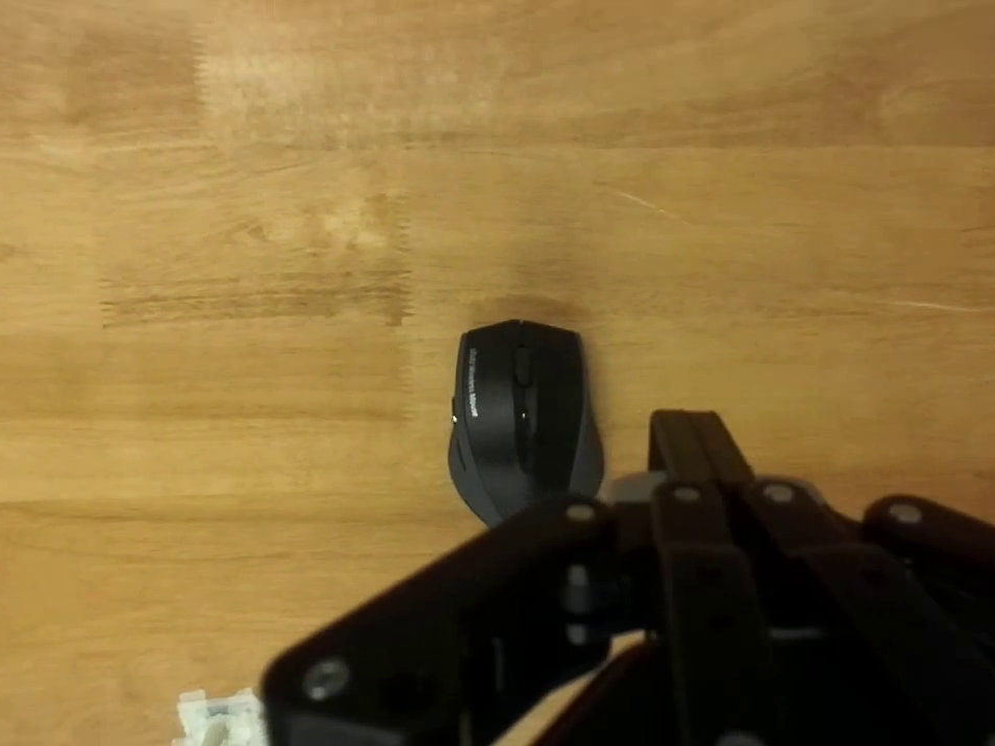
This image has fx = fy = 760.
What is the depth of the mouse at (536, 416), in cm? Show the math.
Actual size ≈ 6.3 cm
Edge pixels: (451, 433), (591, 406)
Size in the image = sqrt((591 - 451)^2 + (433 - 406)^2) = 143 px
Distance = focal length * actual size / size in the image = 760 * 6.3 / 143 = 33.5 cm
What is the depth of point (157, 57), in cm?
31.8
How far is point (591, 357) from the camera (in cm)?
35.5
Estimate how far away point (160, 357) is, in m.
0.342
